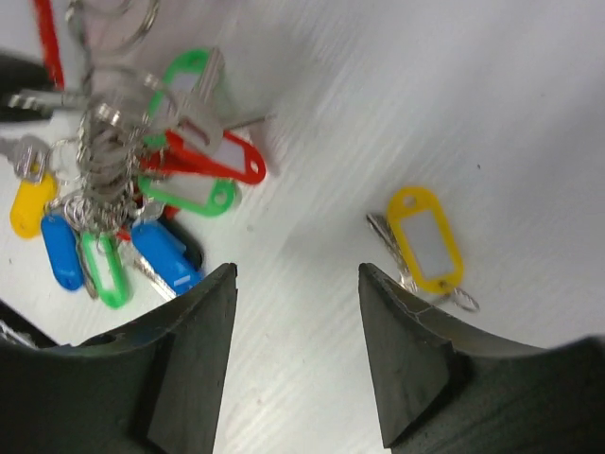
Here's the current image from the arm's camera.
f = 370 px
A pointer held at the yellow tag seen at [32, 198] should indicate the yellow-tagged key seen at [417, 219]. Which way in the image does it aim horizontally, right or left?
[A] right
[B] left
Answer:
A
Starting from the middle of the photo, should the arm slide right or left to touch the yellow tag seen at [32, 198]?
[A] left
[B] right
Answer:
A
